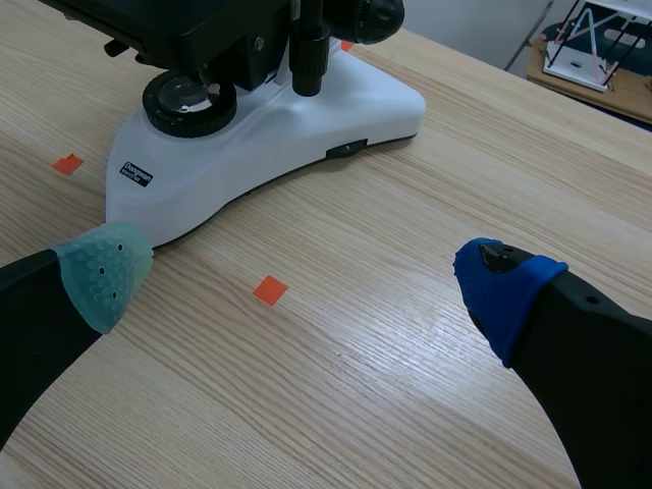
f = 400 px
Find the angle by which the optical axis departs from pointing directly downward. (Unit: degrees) about 31 degrees
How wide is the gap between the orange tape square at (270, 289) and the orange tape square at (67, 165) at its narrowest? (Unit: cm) about 19.7 centimetres
